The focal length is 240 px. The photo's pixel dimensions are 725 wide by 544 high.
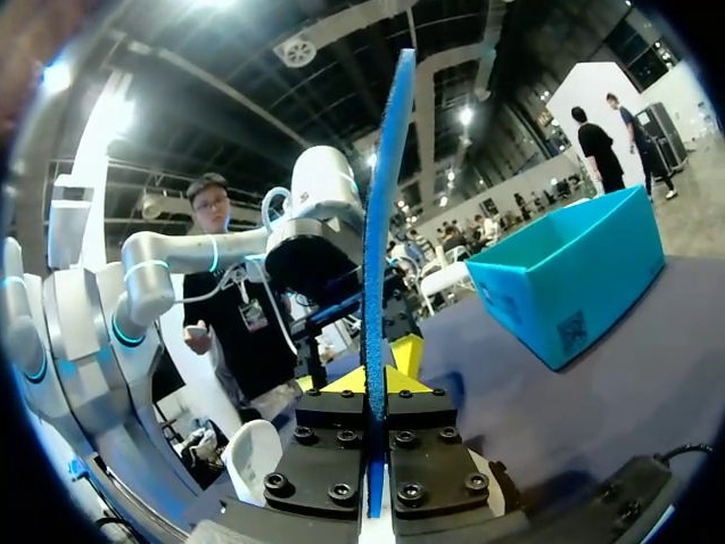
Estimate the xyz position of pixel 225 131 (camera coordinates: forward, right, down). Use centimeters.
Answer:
(382.9, -293.4, -297.1)

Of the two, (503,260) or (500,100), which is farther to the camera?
(500,100)

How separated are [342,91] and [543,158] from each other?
565.2 centimetres

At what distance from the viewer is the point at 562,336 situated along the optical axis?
20.1 centimetres

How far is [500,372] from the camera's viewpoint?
0.29m

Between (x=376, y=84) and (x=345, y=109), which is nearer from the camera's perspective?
(x=376, y=84)

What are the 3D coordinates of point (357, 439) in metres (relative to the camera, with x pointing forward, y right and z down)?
(0.061, -0.002, 0.052)

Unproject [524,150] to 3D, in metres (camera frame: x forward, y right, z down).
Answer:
(5.257, 4.713, -3.677)

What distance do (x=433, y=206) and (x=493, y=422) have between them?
7.37 metres

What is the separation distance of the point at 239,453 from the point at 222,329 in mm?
854

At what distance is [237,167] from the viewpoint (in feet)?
16.48

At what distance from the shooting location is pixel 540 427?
0.495ft

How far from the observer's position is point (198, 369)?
237.4cm

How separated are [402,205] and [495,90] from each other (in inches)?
192.89

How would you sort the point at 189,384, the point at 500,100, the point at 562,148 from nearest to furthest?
the point at 189,384, the point at 562,148, the point at 500,100

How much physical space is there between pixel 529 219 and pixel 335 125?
5.81 metres

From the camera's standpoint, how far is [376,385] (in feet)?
0.27

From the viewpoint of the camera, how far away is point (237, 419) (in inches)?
97.27

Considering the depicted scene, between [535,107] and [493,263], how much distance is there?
285.20 inches

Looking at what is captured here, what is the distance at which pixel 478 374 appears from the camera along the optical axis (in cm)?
32.1

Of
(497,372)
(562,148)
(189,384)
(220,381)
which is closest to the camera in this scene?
(497,372)

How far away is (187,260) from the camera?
0.48m
